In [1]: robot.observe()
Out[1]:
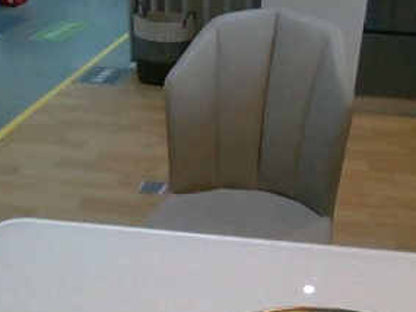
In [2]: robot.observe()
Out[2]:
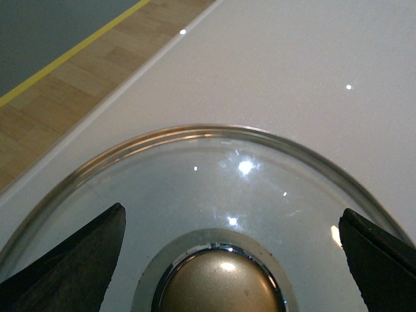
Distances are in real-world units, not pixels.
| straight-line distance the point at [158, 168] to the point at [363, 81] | 0.7 feet |
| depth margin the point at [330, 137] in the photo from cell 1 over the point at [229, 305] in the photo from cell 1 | 2.4 feet |
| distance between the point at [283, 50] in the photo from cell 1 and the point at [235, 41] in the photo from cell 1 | 0.4 feet |
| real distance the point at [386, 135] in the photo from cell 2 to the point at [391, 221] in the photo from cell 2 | 0.3 feet |
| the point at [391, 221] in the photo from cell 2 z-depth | 0.5 feet |
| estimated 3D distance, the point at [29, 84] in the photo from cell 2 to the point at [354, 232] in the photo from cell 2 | 5.3 feet |
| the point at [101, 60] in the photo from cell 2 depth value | 4.7 feet |
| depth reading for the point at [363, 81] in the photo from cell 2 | 0.8 feet |
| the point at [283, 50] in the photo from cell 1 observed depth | 4.9 feet |
